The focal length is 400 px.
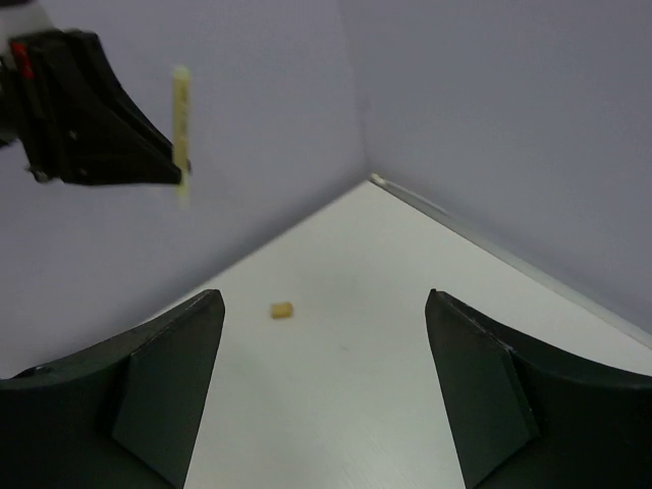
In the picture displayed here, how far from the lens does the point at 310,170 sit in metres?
0.801

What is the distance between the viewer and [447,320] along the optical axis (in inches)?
4.74

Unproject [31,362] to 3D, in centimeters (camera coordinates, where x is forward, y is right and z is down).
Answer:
(66.4, -48.8, 20.0)

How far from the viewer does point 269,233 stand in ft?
2.702

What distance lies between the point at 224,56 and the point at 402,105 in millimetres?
298

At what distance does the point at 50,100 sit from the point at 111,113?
1.46 inches

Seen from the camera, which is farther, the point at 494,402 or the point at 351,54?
the point at 351,54

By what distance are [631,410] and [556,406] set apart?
0.054ft

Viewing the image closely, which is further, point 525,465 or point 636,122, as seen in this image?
point 636,122

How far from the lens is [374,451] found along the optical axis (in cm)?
47.7

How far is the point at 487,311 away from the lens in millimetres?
582

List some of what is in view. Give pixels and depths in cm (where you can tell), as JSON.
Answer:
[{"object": "bar", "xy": [180, 122]}, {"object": "small tan block", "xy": [282, 311], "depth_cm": 65.2}]

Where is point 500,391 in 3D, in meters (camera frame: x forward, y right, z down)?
(0.083, 0.037, 0.031)

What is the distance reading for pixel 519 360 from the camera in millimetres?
80

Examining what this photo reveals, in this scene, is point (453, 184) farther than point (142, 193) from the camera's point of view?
Yes

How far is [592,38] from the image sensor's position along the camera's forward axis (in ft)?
1.249

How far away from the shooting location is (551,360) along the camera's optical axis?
3.13 inches

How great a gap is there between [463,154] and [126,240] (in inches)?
21.95
